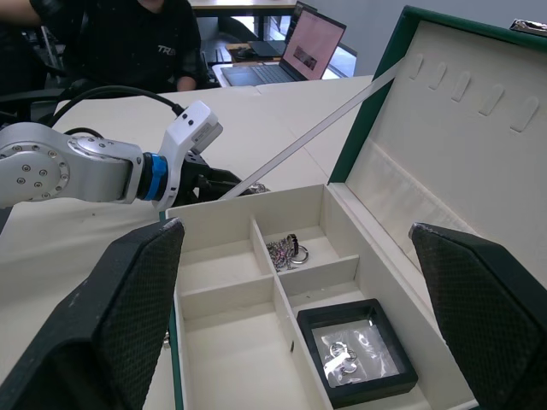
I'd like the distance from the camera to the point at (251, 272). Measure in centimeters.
31.6 centimeters.
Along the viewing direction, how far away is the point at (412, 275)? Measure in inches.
9.9 inches.
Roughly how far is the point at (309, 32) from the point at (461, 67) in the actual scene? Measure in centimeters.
104.4 centimeters.
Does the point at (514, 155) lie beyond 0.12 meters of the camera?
Yes.
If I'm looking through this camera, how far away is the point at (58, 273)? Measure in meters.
0.316 meters.
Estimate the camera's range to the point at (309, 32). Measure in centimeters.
115.1 centimeters.
